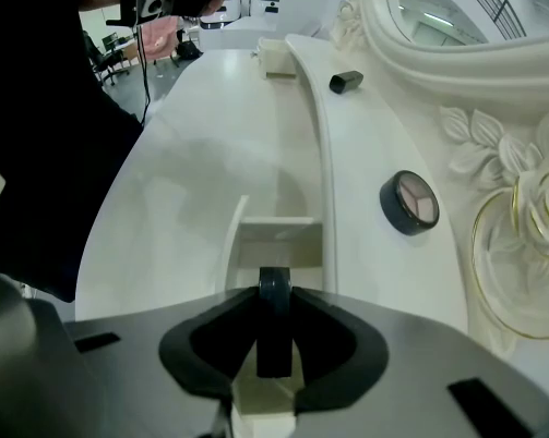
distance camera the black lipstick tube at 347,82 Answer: Close to 15.8 centimeters.
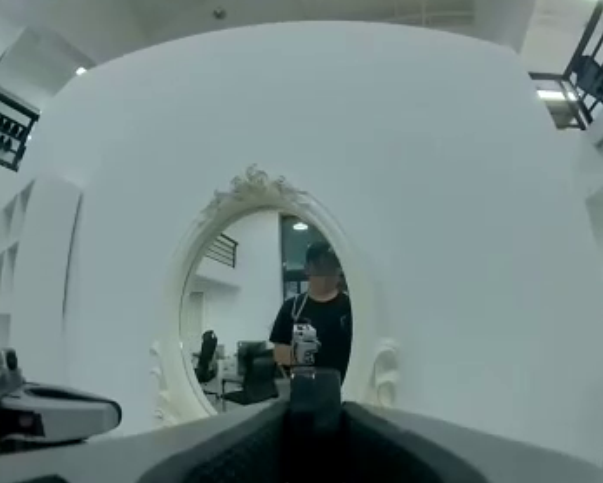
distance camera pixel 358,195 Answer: Close to 60.3 centimeters.
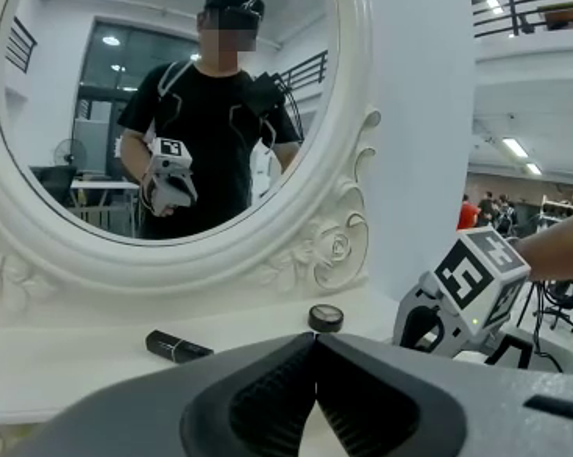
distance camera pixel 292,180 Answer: Close to 32.1 centimeters.
